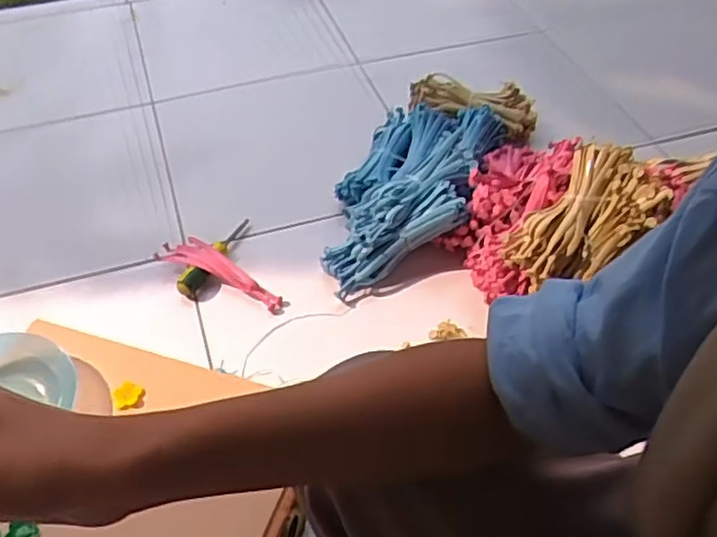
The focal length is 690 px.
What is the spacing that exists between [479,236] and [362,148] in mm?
675

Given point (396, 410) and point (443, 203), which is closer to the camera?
point (396, 410)

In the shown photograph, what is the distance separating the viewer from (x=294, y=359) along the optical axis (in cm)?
85.9

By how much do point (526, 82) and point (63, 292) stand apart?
1.002 metres

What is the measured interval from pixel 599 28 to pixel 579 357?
1.328 m

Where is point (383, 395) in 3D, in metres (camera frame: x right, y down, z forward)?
(0.012, 0.063, 0.343)

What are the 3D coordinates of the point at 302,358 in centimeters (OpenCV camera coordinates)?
(-7.1, 11.2, 86.1)

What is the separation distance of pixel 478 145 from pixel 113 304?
574 millimetres

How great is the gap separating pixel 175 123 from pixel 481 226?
0.649 m

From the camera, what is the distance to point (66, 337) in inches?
22.72

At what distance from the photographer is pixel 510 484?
0.389 metres

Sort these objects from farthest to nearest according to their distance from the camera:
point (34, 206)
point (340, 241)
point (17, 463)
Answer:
1. point (34, 206)
2. point (340, 241)
3. point (17, 463)

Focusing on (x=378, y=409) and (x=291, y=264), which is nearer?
(x=378, y=409)

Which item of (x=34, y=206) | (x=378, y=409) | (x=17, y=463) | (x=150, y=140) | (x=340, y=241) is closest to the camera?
(x=17, y=463)

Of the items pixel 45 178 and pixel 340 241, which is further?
pixel 45 178

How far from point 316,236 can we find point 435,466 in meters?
0.665

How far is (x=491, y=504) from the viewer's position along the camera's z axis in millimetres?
394

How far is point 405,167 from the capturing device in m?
0.962

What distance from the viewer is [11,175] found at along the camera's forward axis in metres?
1.350

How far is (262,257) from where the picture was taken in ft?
3.294

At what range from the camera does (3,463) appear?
251 mm

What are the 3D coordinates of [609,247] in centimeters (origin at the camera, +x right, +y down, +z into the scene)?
(28.3, -2.4, 77.6)

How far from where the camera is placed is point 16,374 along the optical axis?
55.7 cm
